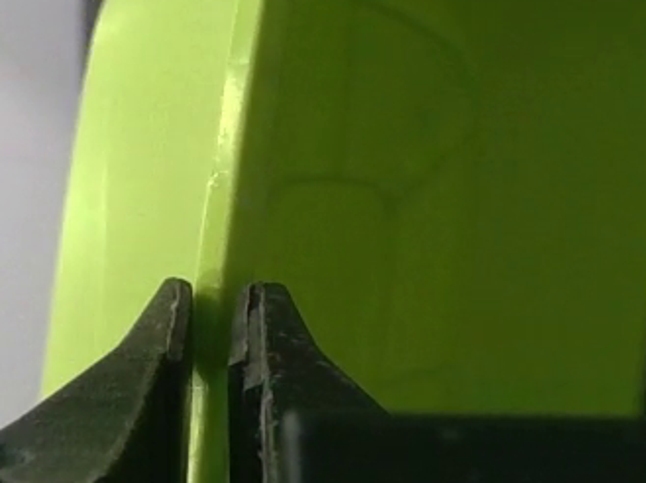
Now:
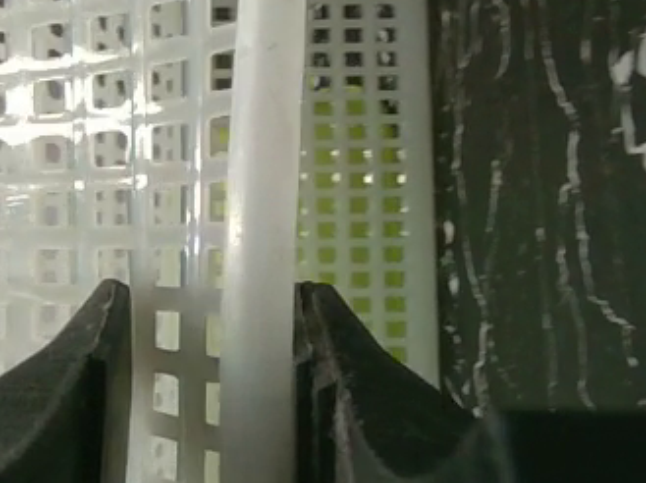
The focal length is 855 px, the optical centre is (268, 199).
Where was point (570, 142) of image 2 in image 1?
out of view
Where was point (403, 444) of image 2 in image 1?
on the gripper
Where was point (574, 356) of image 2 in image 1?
out of view
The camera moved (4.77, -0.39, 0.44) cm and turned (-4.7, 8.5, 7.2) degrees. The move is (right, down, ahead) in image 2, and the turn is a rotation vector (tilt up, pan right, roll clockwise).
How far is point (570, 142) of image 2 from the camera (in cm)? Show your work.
Match in image 1: out of view, so can't triangulate
Estimated depth ≈ 27.1 cm
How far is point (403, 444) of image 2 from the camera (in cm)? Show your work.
Match in image 1: it moves with the camera, so can't triangulate
Estimated depth ≈ 7.6 cm
